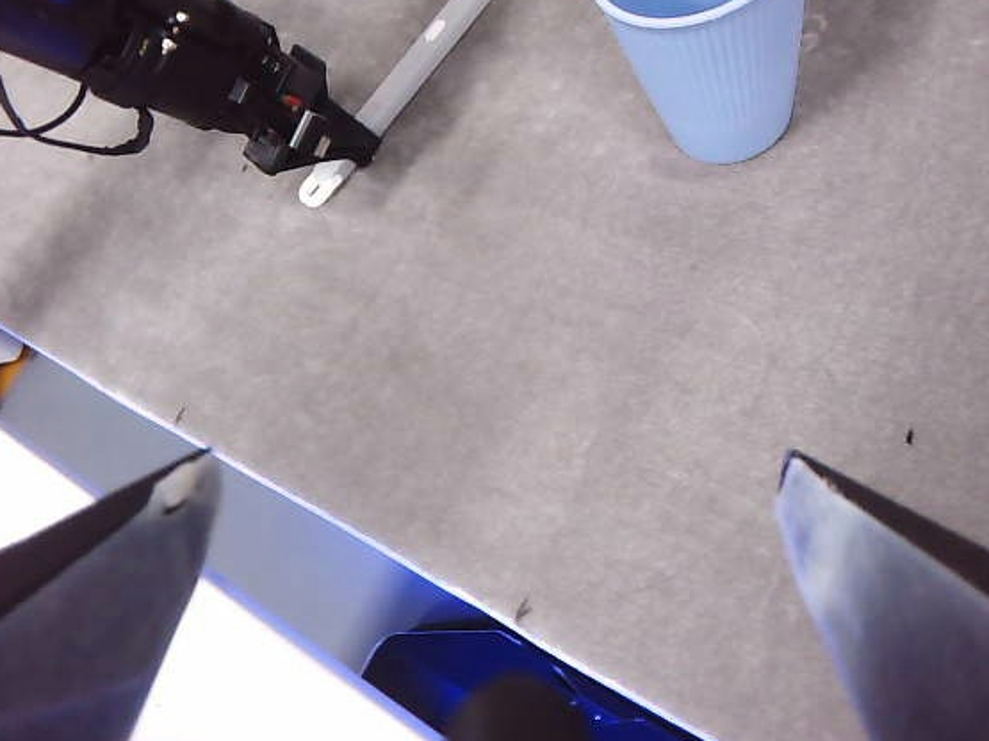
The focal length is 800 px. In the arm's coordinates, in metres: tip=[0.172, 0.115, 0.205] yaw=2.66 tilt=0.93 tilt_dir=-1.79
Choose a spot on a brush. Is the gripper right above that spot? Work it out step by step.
Brush: at (428, 50)
Where the gripper would land: (672, 637)
Offset right in the picture ~ -0.104 m
Offset up in the picture ~ 0.309 m
Picture right, in the arm's axes = (cos(yaw), sin(yaw)) = (cos(2.66), sin(2.66)) = (-0.886, 0.463)
Picture up, in the arm's axes = (-sin(yaw), cos(yaw)) = (-0.463, -0.886)
Move = offset right * picture right + offset up * picture up = -0.104 * (-0.886, 0.463) + 0.309 * (-0.463, -0.886) = (-0.051, -0.322) m
New position = tip + move = (0.172, 0.115) + (-0.051, -0.322) = (0.121, -0.207) m
Distance to move = sqrt((-0.051)**2 + (-0.322)**2) = 0.326 m
Lined up (within 0.02 m)? 0.326 >= 0.02, so no
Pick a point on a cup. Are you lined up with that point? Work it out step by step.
Cup: at (704, 15)
Where the gripper would land: (672, 637)
Offset right in the picture ~ 0.045 m
Offset up in the picture ~ 0.185 m
Picture right, in the arm's axes = (cos(yaw), sin(yaw)) = (cos(2.66), sin(2.66)) = (-0.886, 0.463)
Picture up, in the arm's axes = (-sin(yaw), cos(yaw)) = (-0.463, -0.886)
Move = offset right * picture right + offset up * picture up = 0.045 * (-0.886, 0.463) + 0.185 * (-0.463, -0.886) = (-0.126, -0.143) m
New position = tip + move = (0.172, 0.115) + (-0.126, -0.143) = (0.046, -0.028) m
Distance to move = sqrt((-0.126)**2 + (-0.143)**2) = 0.191 m
Lined up (within 0.02 m)? 0.191 >= 0.02, so no
